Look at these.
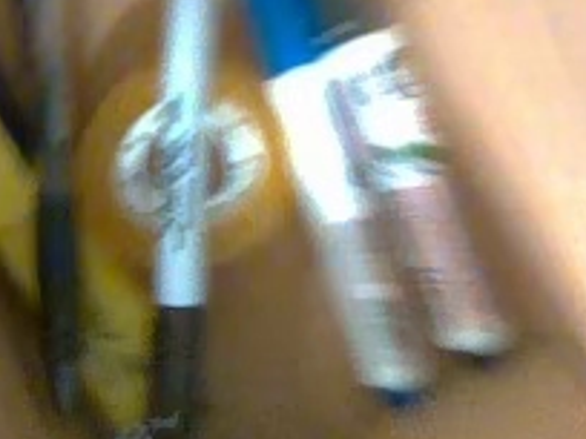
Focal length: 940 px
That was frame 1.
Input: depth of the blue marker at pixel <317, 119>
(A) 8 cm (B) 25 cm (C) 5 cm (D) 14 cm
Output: (B) 25 cm
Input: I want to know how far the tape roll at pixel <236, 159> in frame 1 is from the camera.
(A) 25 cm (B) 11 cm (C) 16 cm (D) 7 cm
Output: (A) 25 cm
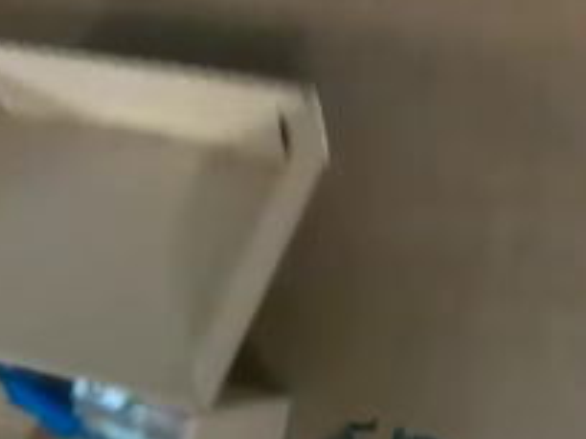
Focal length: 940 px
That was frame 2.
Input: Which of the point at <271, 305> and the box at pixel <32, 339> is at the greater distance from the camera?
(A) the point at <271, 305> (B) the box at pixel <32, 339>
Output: (A) the point at <271, 305>
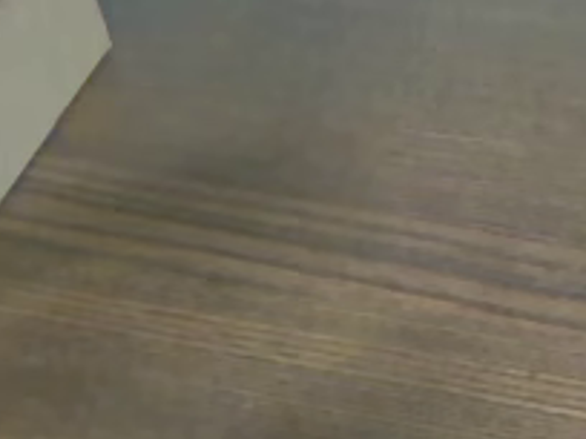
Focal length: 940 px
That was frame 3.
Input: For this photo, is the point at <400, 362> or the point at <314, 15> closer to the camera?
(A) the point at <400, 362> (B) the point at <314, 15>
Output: (A) the point at <400, 362>
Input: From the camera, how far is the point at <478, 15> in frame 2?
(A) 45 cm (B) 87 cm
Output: (A) 45 cm
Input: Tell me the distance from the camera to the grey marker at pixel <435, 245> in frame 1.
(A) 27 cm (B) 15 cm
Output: (A) 27 cm
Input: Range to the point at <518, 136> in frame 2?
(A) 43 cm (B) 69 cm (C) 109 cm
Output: (A) 43 cm
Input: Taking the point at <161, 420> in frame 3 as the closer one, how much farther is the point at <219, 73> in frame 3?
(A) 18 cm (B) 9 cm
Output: (B) 9 cm
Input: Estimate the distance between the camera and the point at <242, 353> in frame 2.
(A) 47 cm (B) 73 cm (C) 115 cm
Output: (A) 47 cm
